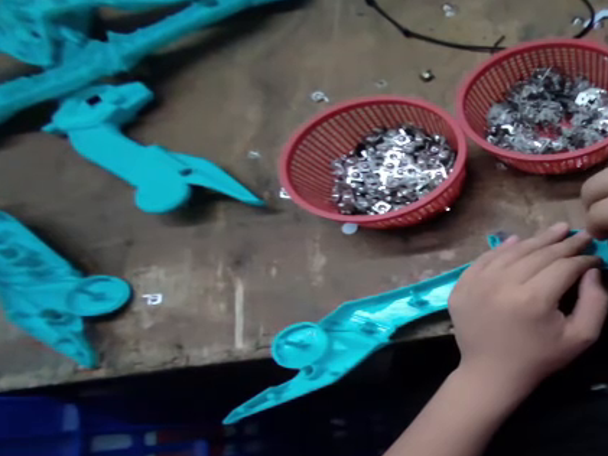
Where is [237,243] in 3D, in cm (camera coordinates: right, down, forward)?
(-4.9, 1.9, 47.6)

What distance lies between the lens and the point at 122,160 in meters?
0.55

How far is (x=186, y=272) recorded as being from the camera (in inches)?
19.26

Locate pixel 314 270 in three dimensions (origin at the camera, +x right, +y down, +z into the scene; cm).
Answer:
(0.3, 4.1, 42.2)

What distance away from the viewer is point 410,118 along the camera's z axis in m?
0.43

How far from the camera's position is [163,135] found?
1.918 feet

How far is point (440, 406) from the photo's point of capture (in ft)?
0.92

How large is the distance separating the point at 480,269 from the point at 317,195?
0.18 m

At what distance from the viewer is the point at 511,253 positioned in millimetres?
295

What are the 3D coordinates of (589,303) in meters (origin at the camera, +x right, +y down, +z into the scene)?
(0.150, 0.049, 0.248)

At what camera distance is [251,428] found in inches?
25.83

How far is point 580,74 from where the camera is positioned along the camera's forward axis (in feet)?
1.22

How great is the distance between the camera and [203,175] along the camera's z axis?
496 mm
